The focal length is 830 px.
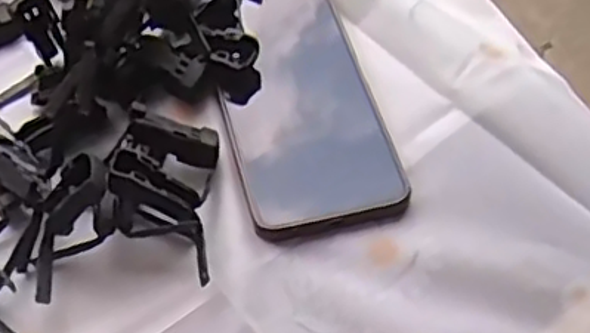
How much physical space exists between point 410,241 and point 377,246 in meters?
0.01

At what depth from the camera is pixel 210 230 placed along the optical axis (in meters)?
0.39

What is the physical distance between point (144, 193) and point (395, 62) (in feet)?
0.54

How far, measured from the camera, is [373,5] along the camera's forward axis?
479 millimetres

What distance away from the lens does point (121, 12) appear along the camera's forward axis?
42.1 cm

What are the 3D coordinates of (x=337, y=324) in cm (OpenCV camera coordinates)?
(1.9, 7.0, 36.4)

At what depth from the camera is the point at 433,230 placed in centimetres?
39.4

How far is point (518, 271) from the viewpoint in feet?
1.23

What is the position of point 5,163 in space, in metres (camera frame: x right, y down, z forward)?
(-0.136, -0.001, 0.381)

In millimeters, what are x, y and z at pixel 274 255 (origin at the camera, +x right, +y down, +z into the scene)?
(-10, 42, 387)

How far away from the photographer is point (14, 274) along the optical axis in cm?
37.7

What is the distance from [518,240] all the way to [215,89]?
0.577 ft

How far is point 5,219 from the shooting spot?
15.60 inches

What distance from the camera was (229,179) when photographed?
41.0cm

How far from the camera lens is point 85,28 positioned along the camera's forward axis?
41.9 cm

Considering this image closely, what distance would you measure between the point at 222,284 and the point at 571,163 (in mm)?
180
